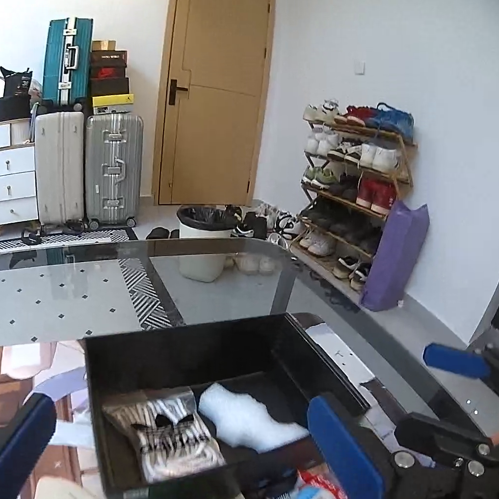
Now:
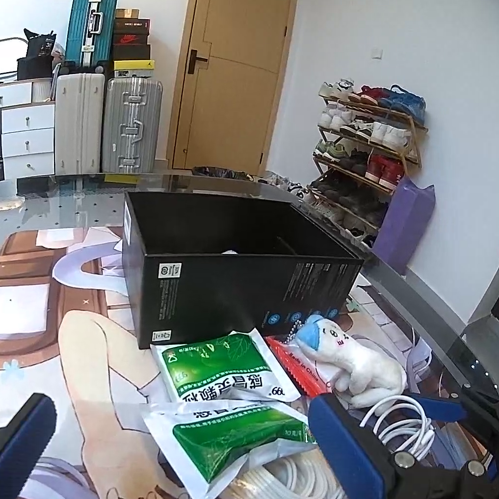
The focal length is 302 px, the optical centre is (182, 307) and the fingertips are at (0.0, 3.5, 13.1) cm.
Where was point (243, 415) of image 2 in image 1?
out of view
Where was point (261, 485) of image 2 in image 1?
out of view
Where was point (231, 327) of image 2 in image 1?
[214, 495]
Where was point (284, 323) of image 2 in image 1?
[274, 484]
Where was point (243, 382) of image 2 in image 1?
out of view
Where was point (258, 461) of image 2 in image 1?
out of view
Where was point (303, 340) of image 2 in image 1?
out of view
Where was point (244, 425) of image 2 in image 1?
out of view
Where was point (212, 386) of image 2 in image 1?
out of view
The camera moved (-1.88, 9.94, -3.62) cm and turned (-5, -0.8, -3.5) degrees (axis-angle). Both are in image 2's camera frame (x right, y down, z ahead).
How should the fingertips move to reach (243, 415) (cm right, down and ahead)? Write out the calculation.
Match in image 1: out of view, so can't triangulate
Estimated depth: about 14.3 cm
Right of the camera: about 3.0 cm
Down from the camera: about 5.4 cm
From the fingertips = (right, down, depth) - fingertips = (3.0, 5.4, 14.3) - (0.0, 3.5, 13.1) = (3.0, 1.9, 1.2) cm
Would the fingertips close on that exact spot? no
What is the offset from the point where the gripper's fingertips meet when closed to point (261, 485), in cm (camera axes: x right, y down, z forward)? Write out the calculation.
Match in image 1: out of view, so can't triangulate
Estimated depth: about 12.0 cm
Right of the camera: about 3.7 cm
Down from the camera: about 8.3 cm
From the fingertips = (right, down, depth) - fingertips = (3.7, 8.3, 12.0) - (0.0, 3.5, 13.1) = (3.7, 4.8, -1.1) cm
Would the fingertips close on that exact spot? no
